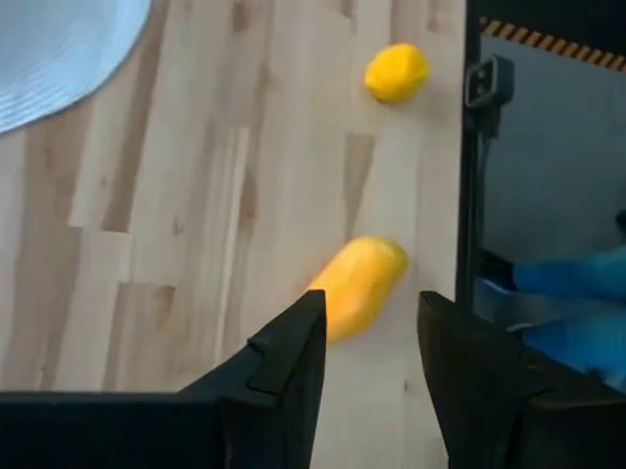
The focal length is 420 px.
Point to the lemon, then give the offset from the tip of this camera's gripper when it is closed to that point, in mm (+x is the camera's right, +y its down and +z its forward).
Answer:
[397, 72], offset (63, -175, 290)

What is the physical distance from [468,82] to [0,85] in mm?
438

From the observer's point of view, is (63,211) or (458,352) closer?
(458,352)

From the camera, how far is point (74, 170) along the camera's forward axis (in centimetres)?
35.3

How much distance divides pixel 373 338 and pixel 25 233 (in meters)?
0.301

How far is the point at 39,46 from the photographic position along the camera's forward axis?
36.0 cm

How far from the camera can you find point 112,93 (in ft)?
1.213

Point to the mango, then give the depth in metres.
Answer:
(354,283), 0.343 metres

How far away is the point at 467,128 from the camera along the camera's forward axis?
45.5cm

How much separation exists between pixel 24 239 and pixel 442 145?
15.37 inches

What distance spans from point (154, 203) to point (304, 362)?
0.324 m

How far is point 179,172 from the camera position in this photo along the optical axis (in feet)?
1.227

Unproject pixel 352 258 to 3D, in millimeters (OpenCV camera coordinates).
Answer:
(34, 20, 352)

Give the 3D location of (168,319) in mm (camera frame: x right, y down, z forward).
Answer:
(-118, 70, 354)

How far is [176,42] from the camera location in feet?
1.282

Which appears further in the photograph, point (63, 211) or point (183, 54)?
point (183, 54)

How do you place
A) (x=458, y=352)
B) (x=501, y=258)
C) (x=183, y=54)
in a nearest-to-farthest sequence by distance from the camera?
1. (x=458, y=352)
2. (x=183, y=54)
3. (x=501, y=258)

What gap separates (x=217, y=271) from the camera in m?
0.370

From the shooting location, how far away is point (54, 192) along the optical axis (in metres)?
0.347
